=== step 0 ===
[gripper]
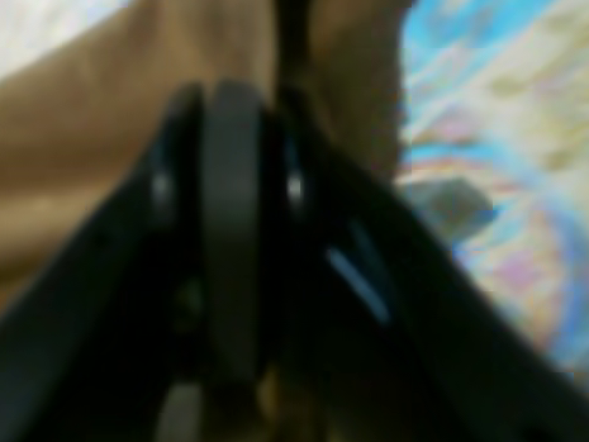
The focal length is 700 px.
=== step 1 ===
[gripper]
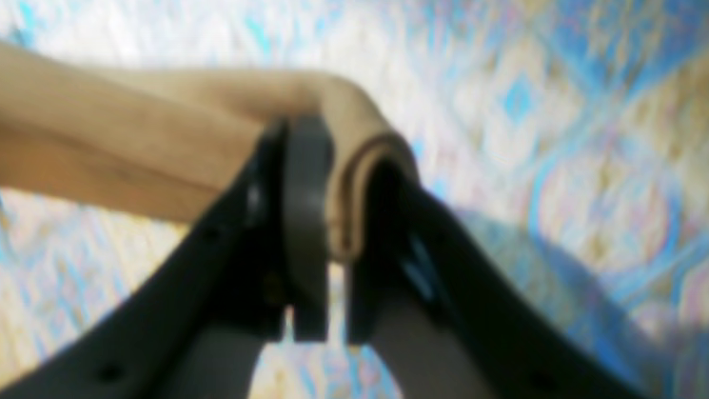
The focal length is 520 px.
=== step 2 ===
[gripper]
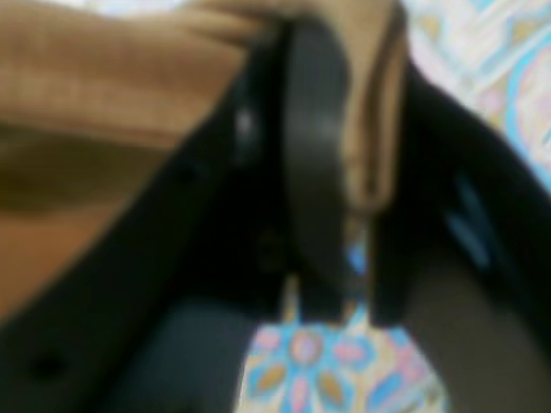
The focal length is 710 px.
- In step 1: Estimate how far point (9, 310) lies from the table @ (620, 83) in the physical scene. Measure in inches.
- 19.1 in
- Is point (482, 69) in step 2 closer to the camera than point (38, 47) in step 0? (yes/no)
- no
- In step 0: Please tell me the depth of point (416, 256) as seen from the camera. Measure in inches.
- 3.2 in
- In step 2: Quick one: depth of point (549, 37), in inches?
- 14.1 in
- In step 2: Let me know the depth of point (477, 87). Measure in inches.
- 14.2 in
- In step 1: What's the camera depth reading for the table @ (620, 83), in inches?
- 14.5 in
